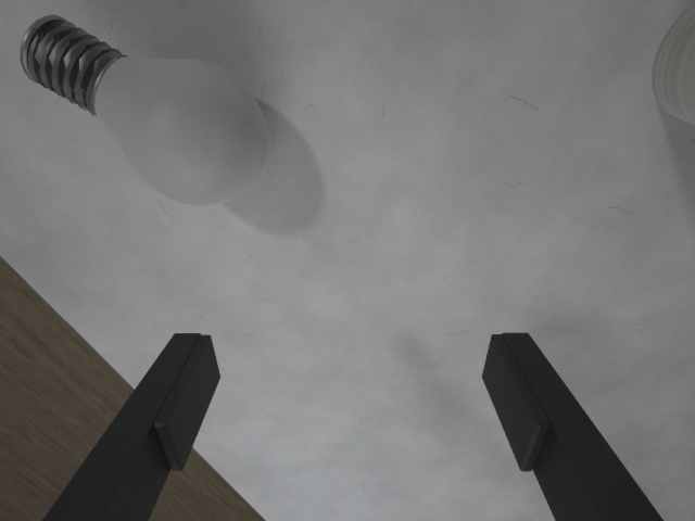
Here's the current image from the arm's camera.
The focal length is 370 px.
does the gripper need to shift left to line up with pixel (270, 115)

Yep.

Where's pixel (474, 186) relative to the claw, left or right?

Right.

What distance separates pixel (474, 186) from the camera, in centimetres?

17.8 centimeters.

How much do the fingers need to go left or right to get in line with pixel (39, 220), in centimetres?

16.8 centimeters to the left.

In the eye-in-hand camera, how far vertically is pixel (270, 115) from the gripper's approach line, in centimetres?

4.2 centimeters up.

